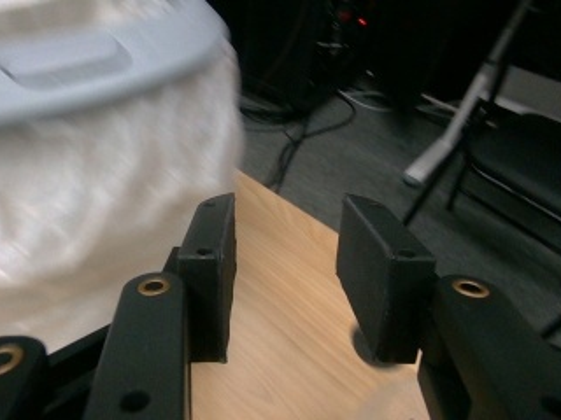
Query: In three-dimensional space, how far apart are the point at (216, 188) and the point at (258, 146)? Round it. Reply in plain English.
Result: The distance from the point at (216, 188) to the point at (258, 146) is 1.4 meters.
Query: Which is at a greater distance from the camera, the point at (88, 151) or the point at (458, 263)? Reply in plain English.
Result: Comparing the point at (88, 151) with the point at (458, 263), the object at greater depth is the point at (458, 263).
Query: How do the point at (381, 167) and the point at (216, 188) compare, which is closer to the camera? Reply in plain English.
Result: For the point at (381, 167) versus the point at (216, 188), closer to the camera is the point at (216, 188).
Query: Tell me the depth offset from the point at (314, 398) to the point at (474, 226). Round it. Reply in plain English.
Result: The additional distance from the camera to the point at (474, 226), beyond the point at (314, 398), is 1.1 meters.
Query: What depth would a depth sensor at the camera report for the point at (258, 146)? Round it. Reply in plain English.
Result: Looking through the camera, the point at (258, 146) is about 1.5 meters away.
